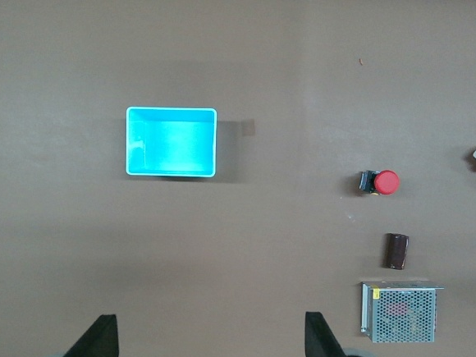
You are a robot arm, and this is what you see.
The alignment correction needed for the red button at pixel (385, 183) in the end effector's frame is 24.8 cm to the right and 6.0 cm up.
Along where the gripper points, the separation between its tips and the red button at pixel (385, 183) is 33.9 cm.
